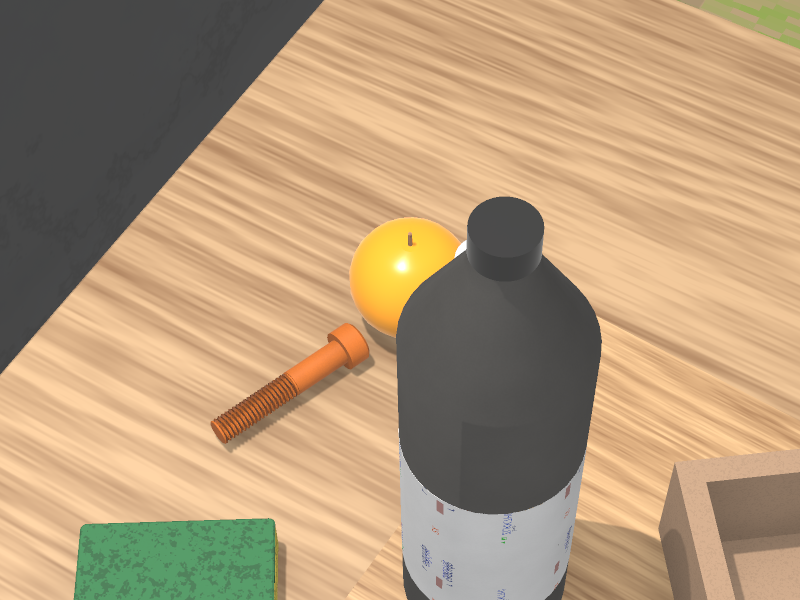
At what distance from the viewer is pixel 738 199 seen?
41.11 inches

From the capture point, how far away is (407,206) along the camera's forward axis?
3.428ft

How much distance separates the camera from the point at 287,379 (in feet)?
3.113

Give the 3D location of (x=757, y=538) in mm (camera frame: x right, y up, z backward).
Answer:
(196, -131, -903)

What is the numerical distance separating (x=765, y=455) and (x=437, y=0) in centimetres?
44.6

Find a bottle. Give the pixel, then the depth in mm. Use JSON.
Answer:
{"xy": [493, 415], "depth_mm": 678}

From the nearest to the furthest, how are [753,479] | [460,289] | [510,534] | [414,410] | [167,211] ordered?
[460,289] → [414,410] → [510,534] → [753,479] → [167,211]

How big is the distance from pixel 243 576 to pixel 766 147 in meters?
0.449

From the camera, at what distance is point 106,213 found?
1089 mm

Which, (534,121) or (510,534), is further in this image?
(534,121)

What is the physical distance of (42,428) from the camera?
0.955m

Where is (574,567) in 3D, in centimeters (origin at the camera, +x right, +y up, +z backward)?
(9.5, -14.6, -89.8)

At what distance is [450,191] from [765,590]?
324mm

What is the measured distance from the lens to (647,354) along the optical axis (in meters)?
0.976

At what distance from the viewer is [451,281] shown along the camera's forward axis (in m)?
0.669

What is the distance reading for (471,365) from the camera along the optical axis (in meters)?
0.670

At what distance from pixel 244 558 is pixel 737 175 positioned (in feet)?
1.345

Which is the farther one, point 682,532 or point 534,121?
point 534,121
